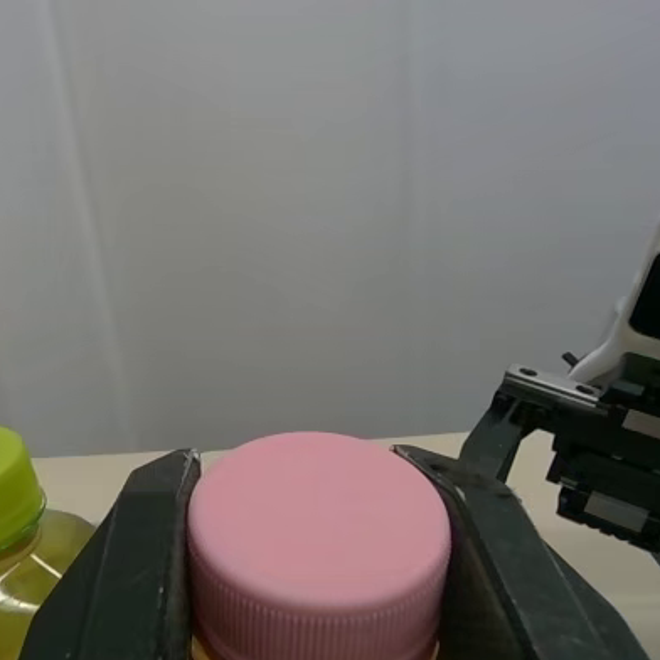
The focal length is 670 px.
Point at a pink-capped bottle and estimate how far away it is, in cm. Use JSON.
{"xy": [322, 534], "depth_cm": 7.5}
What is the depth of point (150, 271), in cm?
85.4
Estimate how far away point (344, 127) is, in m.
0.78
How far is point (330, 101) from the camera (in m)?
0.78
